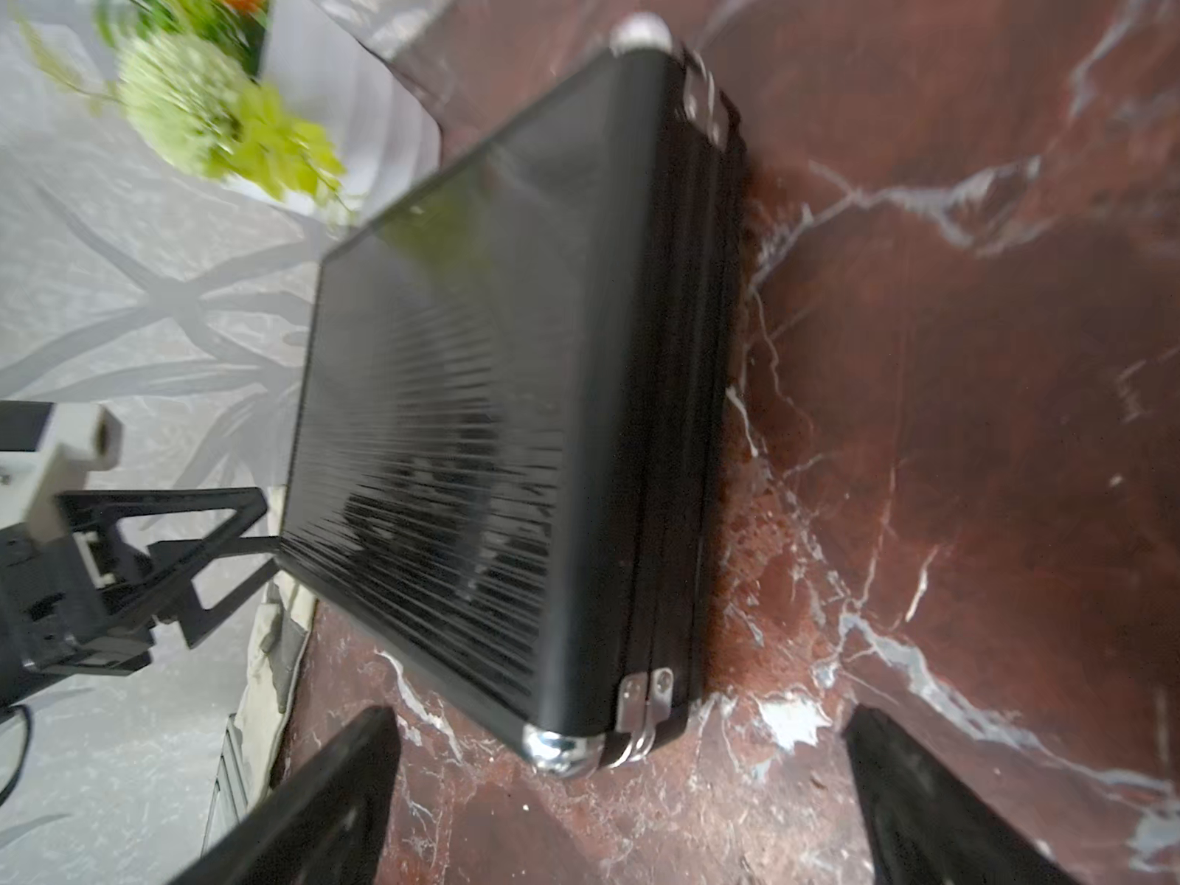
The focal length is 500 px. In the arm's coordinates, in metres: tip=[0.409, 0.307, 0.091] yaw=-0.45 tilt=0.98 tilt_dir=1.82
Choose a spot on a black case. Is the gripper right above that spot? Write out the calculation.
Black case: pixel (502, 521)
Where the gripper would land: (800, 671)
Gap right in the picture ≈ -0.061 m
Gap up in the picture ≈ 0.041 m
Picture right, in the arm's axes = (cos(yaw), sin(yaw)) = (cos(-0.45), sin(-0.45)) = (0.900, -0.435)
Picture up, in the arm's axes = (-sin(yaw), cos(yaw)) = (0.435, 0.900)
Move = gap right × picture right + gap up × picture up = -0.061 × (0.900, -0.435) + 0.041 × (0.435, 0.900) = (-0.037, 0.063) m
Goal = tip + move = (0.409, 0.307) + (-0.037, 0.063) = (0.372, 0.370) m
Length of the move = √((-0.037)² + 0.063²) = 0.073 m
Lined up (within 0.02 m)? 0.073 ≥ 0.02, so no
